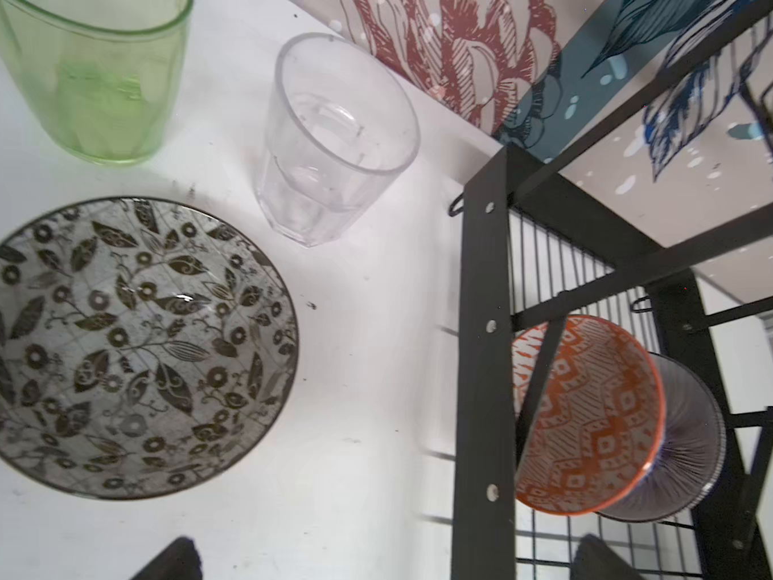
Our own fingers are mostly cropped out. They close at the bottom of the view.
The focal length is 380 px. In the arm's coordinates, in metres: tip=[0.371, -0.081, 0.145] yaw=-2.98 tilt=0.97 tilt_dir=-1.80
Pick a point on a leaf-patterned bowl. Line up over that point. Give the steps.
Leaf-patterned bowl: pixel (126, 340)
Where the gripper would land: (253, 532)
Gap right in the image ≈ -0.074 m
Gap up in the image ≈ 0.082 m
Image right, in the arm's axes = (cos(yaw), sin(yaw)) = (cos(-2.98), sin(-2.98)) = (-0.987, -0.161)
Image up, in the arm's axes = (-sin(yaw), cos(yaw)) = (0.161, -0.987)
Move = gap right · image right + gap up · image up = -0.074 · (-0.987, -0.161) + 0.082 · (0.161, -0.987) = (0.086, -0.069) m
Goal = tip + move = (0.371, -0.081) + (0.086, -0.069) = (0.457, -0.150) m
Distance to move = √(0.086² + (-0.069)²) = 0.110 m
Lined up before moving (within 0.02 m)? 0.110 ≥ 0.02, so no
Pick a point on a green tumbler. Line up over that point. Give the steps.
Green tumbler: pixel (91, 55)
Where the gripper would land: (253, 532)
Gap right in the image ≈ -0.103 m
Gap up in the image ≈ 0.167 m
Image right, in the arm's axes = (cos(yaw), sin(yaw)) = (cos(-2.98), sin(-2.98)) = (-0.987, -0.161)
Image up, in the arm's axes = (-sin(yaw), cos(yaw)) = (0.161, -0.987)
Move = gap right · image right + gap up · image up = -0.103 · (-0.987, -0.161) + 0.167 · (0.161, -0.987) = (0.129, -0.148) m
Goal = tip + move = (0.371, -0.081) + (0.129, -0.148) = (0.500, -0.229) m
Distance to move = √(0.129² + (-0.148)²) = 0.196 m
Lined up before moving (within 0.02 m)? 0.196 ≥ 0.02, so no
